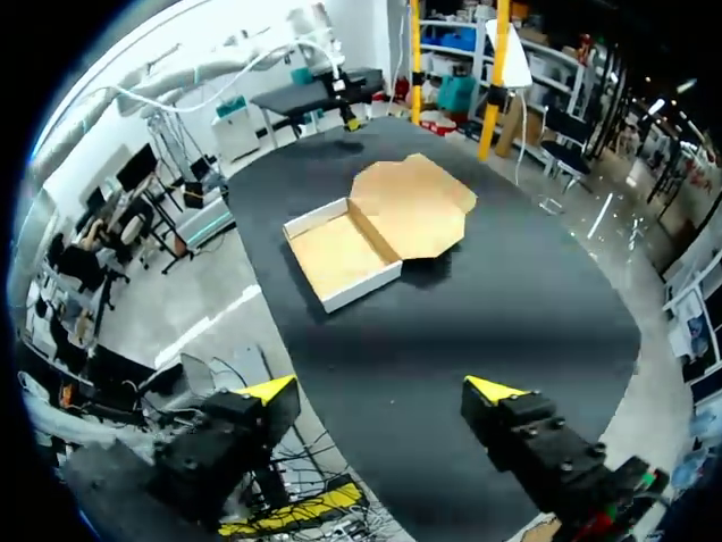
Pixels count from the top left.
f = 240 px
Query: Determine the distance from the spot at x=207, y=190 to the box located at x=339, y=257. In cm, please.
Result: 173.1 centimetres.
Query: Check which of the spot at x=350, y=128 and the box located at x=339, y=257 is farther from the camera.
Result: The spot at x=350, y=128.
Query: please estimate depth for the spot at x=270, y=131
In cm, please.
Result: 197.7 centimetres.
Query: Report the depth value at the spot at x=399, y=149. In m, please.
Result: 0.672 metres.
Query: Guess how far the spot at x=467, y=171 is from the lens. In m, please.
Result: 0.593 metres.
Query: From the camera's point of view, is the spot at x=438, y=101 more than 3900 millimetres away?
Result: Nope.
